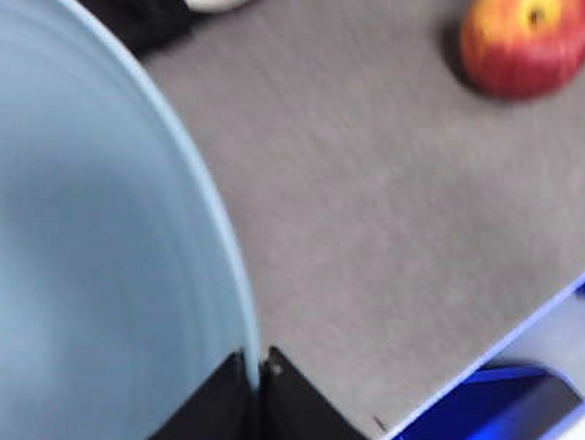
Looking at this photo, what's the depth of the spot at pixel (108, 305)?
about 174 millimetres

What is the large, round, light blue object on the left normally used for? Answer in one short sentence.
It is normally used for holding food or other items.

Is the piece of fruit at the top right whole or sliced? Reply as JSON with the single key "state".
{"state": "whole"}

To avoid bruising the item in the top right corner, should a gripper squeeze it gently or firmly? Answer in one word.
Gently

